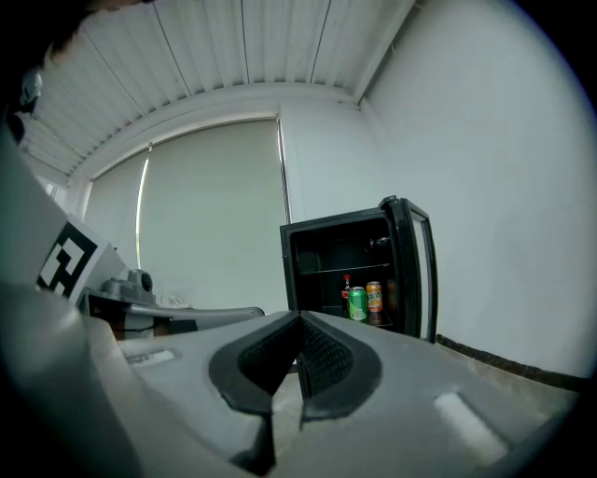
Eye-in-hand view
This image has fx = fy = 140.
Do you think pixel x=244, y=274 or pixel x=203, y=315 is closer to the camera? pixel x=203, y=315
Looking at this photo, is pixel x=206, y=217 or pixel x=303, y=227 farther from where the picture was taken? pixel x=206, y=217
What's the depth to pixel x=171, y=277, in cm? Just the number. 103.2
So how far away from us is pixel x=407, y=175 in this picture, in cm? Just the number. 98.1
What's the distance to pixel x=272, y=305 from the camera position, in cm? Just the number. 110.4
